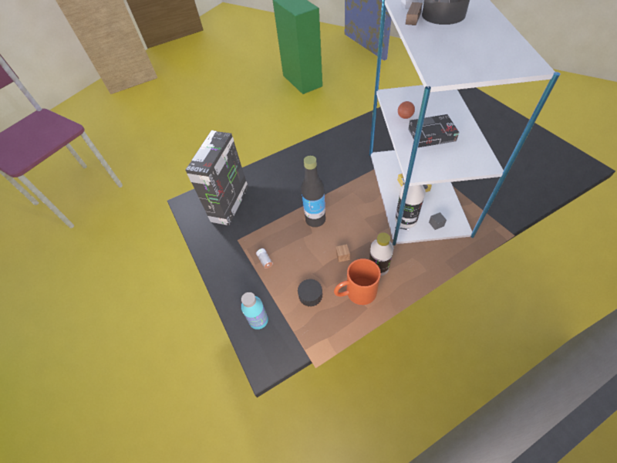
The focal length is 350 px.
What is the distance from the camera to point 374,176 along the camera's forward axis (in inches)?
43.99

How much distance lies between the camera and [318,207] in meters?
0.950

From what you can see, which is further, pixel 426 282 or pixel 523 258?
pixel 523 258

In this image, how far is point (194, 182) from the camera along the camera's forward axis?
91.6 centimetres

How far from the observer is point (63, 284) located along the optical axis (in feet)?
6.207

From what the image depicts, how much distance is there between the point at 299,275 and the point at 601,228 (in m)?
1.824

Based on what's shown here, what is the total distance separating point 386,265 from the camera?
86.7 cm

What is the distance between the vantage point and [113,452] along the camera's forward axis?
1404 millimetres

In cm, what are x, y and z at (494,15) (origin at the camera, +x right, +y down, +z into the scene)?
(38.0, -44.1, 71.7)

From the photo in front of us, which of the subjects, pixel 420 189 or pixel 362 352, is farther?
pixel 362 352

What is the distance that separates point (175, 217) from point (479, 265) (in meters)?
1.464

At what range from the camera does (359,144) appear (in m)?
1.212

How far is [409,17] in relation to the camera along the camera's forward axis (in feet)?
2.319

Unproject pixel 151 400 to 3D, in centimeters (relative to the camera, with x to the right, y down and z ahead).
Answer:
(-67.3, 72.6, 150.9)

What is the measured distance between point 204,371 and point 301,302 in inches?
36.93

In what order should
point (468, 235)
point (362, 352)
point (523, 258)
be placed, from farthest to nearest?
point (523, 258) → point (362, 352) → point (468, 235)

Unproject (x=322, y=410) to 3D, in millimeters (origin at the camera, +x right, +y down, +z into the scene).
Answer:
(58, 730, 1438)

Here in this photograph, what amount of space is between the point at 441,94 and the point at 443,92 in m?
0.013

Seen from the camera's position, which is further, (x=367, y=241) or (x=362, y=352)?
(x=362, y=352)

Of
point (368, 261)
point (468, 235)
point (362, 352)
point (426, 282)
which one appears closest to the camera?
point (368, 261)

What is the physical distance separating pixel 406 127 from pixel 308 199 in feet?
0.999

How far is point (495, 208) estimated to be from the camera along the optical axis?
1.007 meters

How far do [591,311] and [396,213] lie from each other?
4.202 ft
